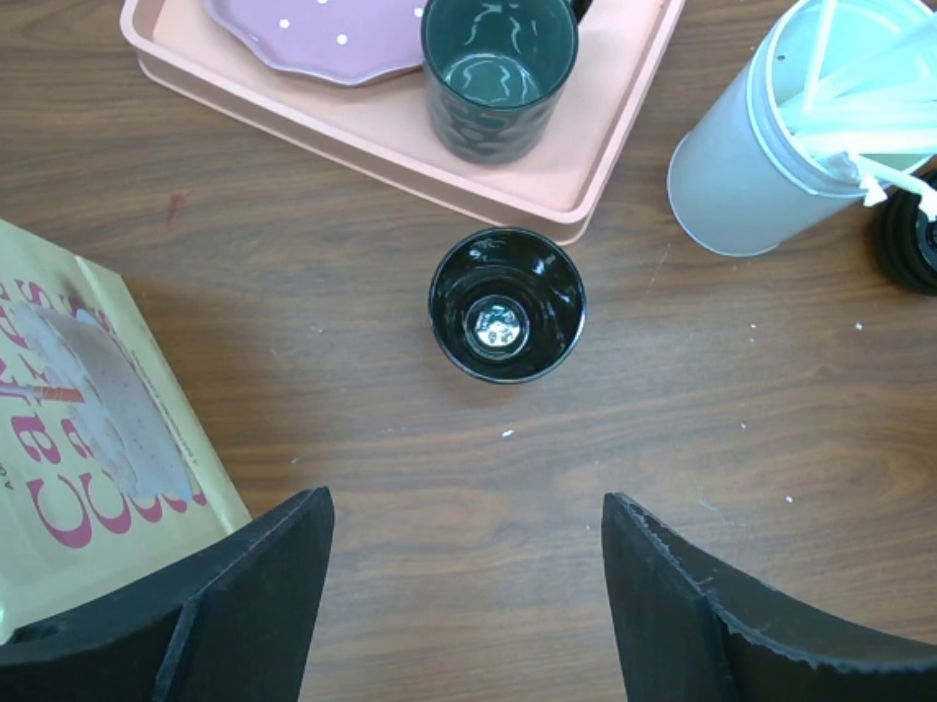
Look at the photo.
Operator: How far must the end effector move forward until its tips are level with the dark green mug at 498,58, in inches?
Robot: roughly 14.7 in
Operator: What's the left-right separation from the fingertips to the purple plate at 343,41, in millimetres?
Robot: left: 96 mm
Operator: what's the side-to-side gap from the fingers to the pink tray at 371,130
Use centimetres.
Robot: left: 7.9 cm
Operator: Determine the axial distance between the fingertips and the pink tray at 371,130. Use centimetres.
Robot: roughly 35.3 cm
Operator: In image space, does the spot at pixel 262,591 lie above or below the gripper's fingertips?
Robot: below
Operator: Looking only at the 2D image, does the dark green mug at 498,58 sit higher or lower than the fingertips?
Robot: higher
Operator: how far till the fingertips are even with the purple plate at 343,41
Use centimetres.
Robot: roughly 38.7 cm
